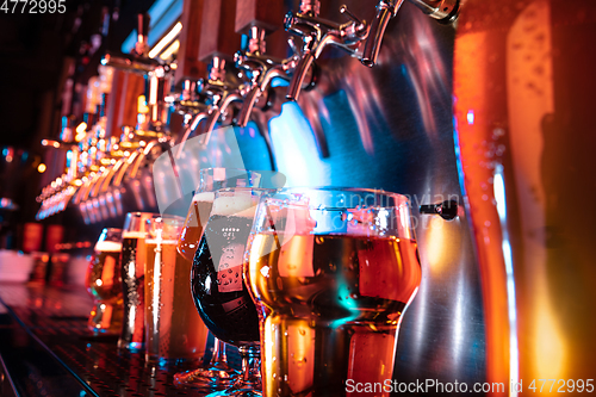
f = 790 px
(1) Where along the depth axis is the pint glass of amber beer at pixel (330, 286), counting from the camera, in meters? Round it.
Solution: 0.41 m
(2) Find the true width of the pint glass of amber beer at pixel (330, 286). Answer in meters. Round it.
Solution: 0.09 m
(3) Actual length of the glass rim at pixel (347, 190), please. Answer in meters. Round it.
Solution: 0.08 m
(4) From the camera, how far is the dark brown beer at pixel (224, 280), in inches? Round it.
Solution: 22 in
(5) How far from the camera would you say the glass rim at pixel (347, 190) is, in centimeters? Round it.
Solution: 42 cm
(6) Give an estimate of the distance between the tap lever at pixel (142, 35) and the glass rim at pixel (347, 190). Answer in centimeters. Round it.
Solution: 78 cm
